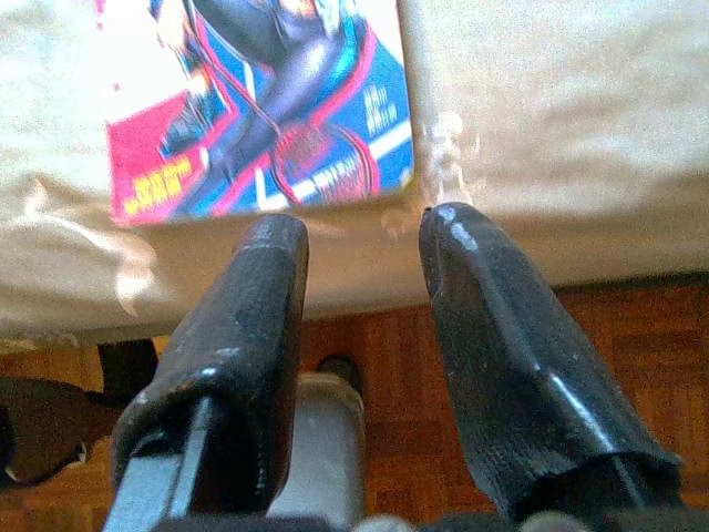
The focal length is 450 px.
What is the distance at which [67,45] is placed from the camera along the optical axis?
0.722ft

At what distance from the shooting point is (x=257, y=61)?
0.212 meters

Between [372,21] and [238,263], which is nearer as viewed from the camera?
[238,263]

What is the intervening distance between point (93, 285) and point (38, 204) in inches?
1.94

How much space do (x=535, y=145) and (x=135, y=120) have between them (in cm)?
19.3

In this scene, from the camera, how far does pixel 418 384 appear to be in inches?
33.23

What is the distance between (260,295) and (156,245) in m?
0.189

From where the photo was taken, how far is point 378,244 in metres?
0.228

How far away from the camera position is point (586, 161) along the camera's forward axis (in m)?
0.208

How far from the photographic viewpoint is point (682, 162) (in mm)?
208

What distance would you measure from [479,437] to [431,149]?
0.163 meters

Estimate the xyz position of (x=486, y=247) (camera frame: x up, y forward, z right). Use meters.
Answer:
(0.002, 0.073, 0.023)

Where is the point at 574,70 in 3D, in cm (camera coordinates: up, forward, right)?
(8.9, 20.3, 10.5)

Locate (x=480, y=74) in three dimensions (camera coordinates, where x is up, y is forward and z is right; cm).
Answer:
(8.8, 20.7, 6.2)

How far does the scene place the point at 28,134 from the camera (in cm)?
22.2

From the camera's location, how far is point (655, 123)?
0.203m

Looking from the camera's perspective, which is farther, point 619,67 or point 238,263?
point 619,67

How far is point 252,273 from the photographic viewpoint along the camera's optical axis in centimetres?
6.8

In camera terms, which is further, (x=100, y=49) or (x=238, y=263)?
(x=100, y=49)

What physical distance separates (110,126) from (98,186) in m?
0.030

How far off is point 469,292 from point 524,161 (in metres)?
0.160
